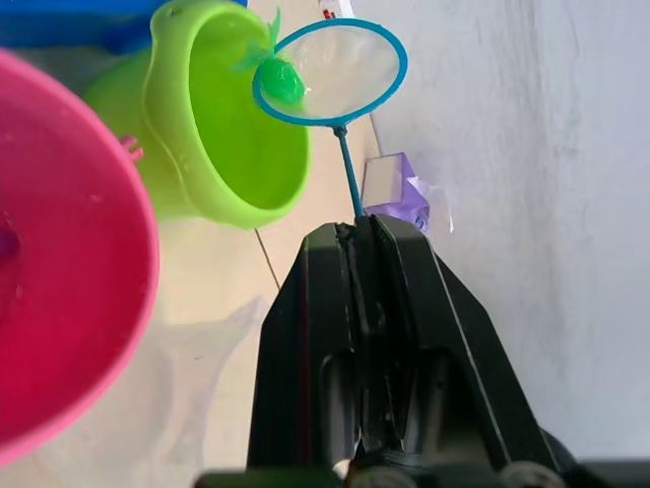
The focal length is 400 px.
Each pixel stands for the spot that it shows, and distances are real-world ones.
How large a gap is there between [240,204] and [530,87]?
58.8 centimetres

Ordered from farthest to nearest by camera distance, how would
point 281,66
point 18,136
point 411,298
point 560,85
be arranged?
1. point 560,85
2. point 281,66
3. point 18,136
4. point 411,298

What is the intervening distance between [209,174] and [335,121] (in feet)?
0.198

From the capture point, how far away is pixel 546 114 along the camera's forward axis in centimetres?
61.4

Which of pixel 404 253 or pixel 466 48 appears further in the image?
pixel 466 48

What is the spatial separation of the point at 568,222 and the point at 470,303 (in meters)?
0.723

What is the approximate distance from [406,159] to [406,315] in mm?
618

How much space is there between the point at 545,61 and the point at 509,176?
0.180 metres

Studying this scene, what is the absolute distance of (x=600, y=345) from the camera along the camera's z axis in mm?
750

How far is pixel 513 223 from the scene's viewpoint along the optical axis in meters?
0.712

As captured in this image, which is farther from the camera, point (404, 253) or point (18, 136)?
point (18, 136)

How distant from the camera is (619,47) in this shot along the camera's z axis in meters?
0.546

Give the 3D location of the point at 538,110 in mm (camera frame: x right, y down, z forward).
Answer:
(323, -198, 616)

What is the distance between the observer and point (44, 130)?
12.6 cm

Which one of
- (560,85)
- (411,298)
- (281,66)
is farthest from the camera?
(560,85)

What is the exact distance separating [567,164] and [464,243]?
0.708 feet

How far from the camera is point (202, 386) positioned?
10.77 inches

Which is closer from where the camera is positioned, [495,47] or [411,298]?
[411,298]

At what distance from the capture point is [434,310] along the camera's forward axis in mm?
62

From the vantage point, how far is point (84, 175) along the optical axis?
14.2cm

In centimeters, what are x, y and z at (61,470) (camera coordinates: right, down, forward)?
(-12.8, 11.0, 18.9)

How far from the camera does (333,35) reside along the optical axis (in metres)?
0.199

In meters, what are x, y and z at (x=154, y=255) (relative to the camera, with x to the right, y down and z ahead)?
(-0.062, 0.006, 0.143)
